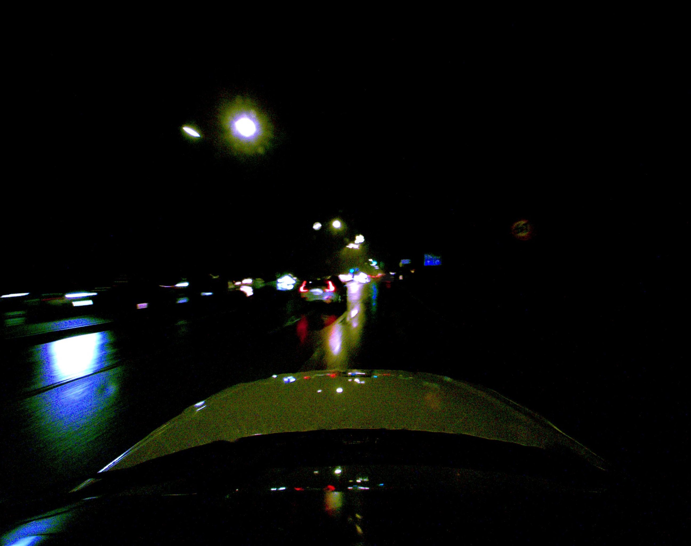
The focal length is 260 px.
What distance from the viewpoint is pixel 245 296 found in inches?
638

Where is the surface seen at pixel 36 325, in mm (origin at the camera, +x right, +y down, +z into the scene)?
(-8266, 1403, 6803)

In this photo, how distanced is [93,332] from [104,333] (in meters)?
0.36

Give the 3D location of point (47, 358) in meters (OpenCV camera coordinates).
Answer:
(-5.52, 1.56, 4.72)

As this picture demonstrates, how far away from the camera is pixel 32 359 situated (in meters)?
4.68

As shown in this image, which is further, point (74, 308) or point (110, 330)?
point (74, 308)

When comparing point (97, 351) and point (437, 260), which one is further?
point (437, 260)

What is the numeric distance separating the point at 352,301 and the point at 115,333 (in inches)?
396

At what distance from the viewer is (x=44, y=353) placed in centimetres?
492

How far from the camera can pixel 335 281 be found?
1120 cm

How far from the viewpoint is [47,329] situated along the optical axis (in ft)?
21.1

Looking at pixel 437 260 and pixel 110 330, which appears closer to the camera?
pixel 110 330

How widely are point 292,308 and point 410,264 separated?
195ft

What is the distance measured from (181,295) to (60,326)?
42.1ft

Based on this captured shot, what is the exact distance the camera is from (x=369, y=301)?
14931 mm

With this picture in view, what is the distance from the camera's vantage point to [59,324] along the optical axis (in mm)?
6955

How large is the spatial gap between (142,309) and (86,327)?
296 cm

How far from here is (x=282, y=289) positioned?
22752 mm

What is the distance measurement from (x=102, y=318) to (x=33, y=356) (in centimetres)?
367

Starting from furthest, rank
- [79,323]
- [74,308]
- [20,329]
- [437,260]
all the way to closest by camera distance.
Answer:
[437,260]
[74,308]
[79,323]
[20,329]

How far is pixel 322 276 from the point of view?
1207cm

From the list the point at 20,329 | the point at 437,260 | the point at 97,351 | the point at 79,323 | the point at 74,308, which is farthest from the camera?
the point at 437,260

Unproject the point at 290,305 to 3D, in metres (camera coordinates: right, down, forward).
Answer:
(-2.97, 1.66, 12.82)
